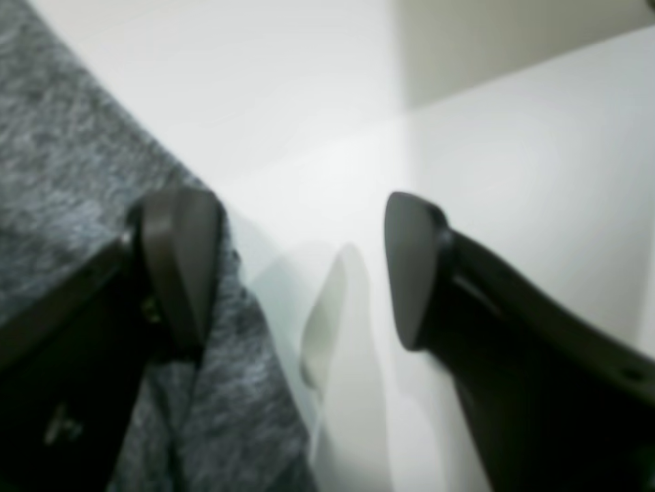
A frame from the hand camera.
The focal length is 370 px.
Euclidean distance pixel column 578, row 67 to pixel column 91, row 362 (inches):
9
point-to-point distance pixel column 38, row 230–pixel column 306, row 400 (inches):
4
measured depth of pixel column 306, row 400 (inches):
4
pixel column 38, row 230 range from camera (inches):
4
